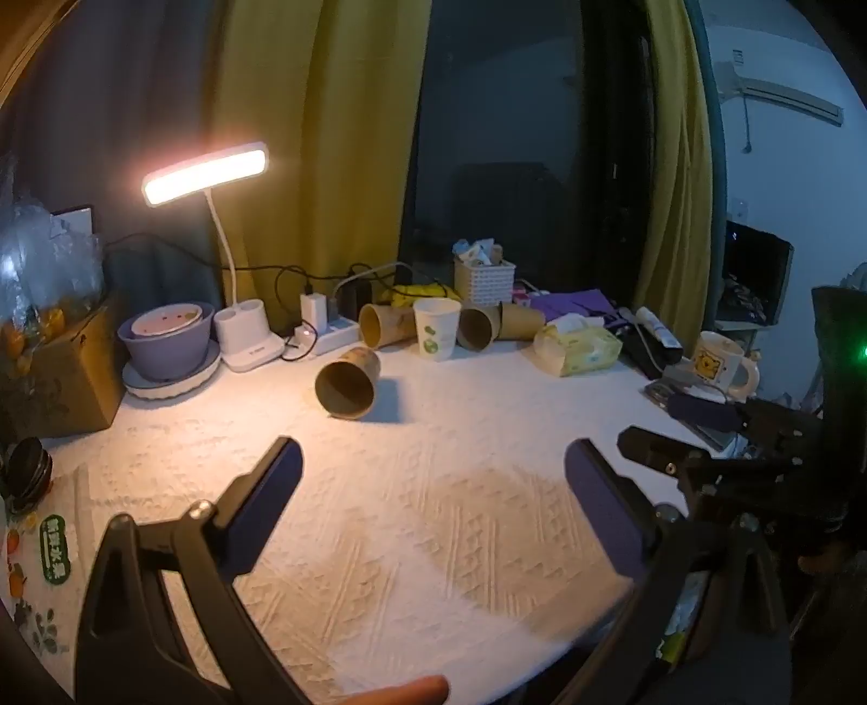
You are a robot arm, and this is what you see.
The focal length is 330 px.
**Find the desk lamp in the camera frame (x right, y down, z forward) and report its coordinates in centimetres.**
(-29.1, -1.1, 47.3)

